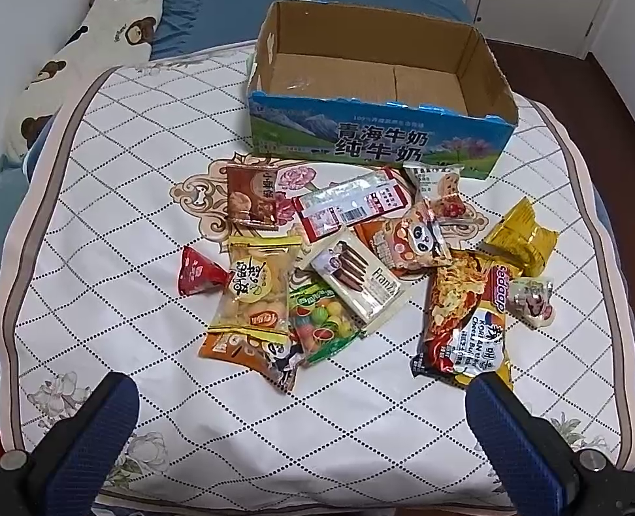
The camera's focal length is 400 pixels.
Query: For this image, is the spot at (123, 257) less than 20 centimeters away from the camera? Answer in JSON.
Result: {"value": false}
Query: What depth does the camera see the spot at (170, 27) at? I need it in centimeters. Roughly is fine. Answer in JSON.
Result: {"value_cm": 130}
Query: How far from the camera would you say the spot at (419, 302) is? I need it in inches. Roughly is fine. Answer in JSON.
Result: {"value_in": 15}
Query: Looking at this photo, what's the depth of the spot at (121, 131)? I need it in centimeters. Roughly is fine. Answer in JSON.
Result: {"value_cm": 47}
